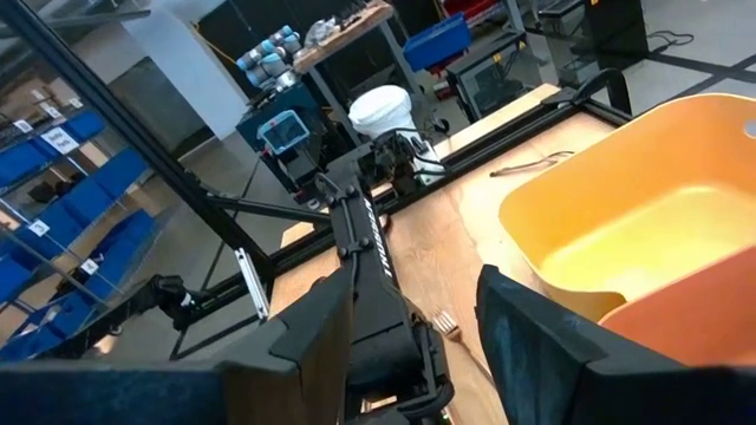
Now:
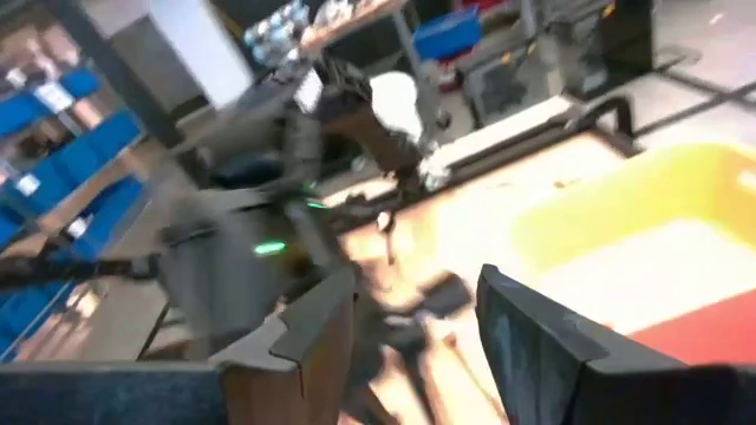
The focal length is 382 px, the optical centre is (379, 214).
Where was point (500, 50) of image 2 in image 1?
[490, 51]
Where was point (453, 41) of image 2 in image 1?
[442, 48]
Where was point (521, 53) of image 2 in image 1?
[511, 52]
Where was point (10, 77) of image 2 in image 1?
[15, 127]
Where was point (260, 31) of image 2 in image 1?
[252, 59]
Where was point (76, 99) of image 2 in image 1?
[80, 143]
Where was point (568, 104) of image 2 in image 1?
[560, 89]
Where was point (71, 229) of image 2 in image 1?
[82, 270]
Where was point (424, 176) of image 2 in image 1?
[418, 175]
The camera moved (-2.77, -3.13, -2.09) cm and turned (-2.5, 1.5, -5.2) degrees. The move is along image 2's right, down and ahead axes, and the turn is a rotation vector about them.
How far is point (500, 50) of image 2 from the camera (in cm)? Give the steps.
Same point in image 1: (490, 51)
Lens distortion: small
Corrected for the turn = (490, 51) rotated by (2.5, -1.5, 5.2) degrees = (496, 43)
Parallax in y = 43 − 50 = -7 px, too small to triangulate
Estimated depth ≈ 230.1 cm
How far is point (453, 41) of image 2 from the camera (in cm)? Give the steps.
Same point in image 1: (442, 48)
Lens distortion: small
Corrected for the turn = (442, 48) rotated by (2.5, -1.5, 5.2) degrees = (449, 35)
Parallax in y = 35 − 41 = -6 px, too small to triangulate
Estimated depth ≈ 318.9 cm
